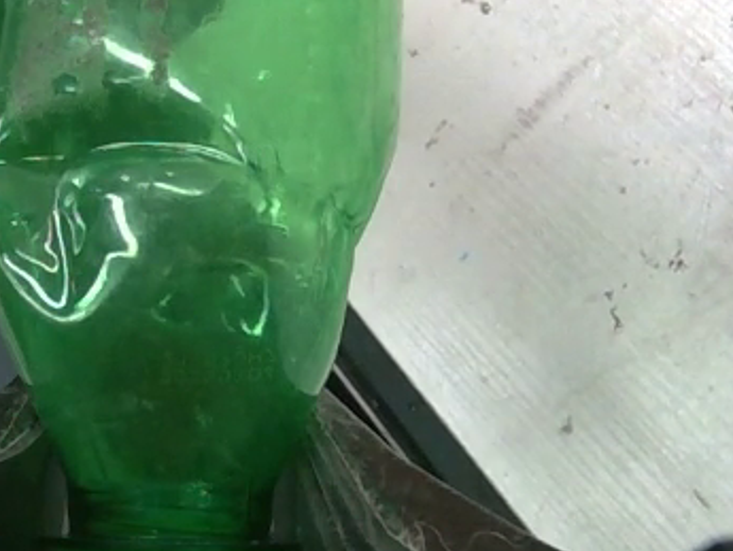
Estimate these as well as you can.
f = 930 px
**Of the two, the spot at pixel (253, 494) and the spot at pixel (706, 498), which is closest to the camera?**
the spot at pixel (253, 494)

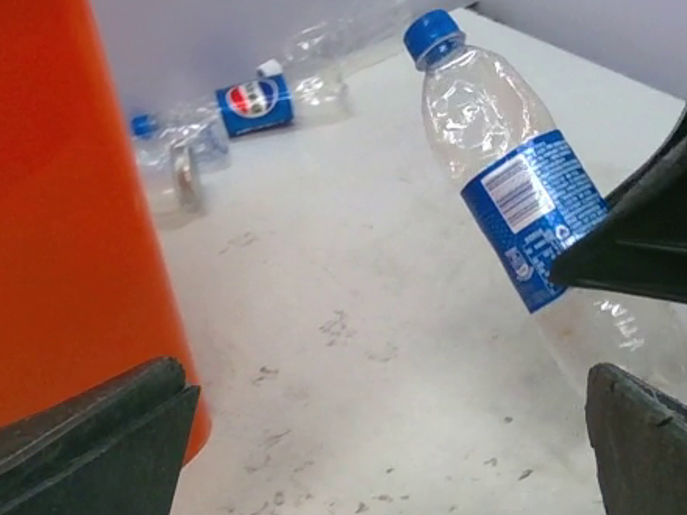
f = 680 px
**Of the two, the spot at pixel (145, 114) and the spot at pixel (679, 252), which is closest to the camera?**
the spot at pixel (679, 252)

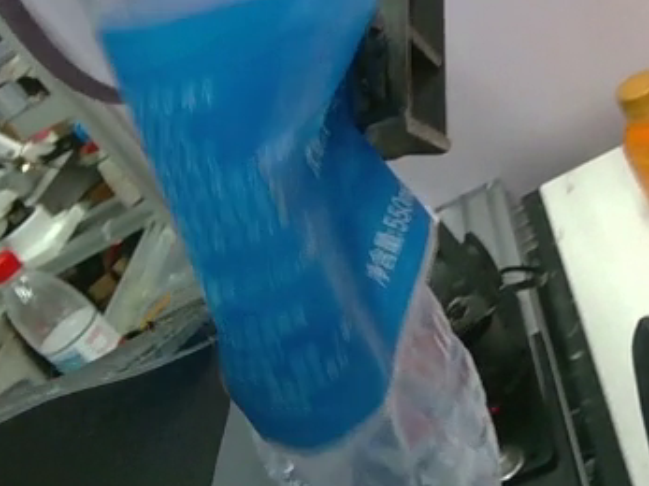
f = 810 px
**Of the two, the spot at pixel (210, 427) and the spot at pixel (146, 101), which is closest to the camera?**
the spot at pixel (146, 101)

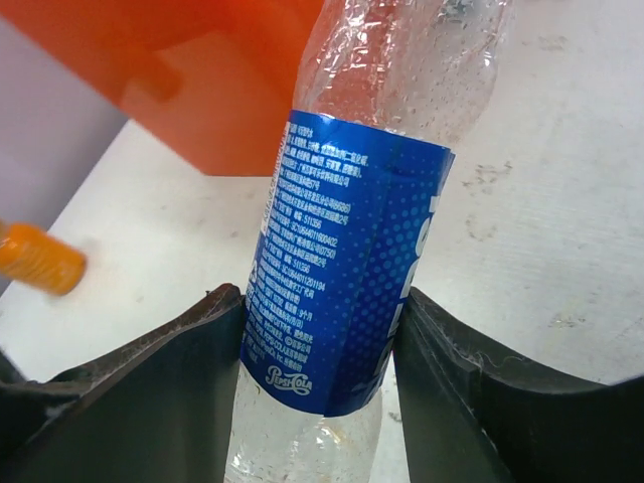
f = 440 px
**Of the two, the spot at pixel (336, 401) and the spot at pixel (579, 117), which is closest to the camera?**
the spot at pixel (336, 401)

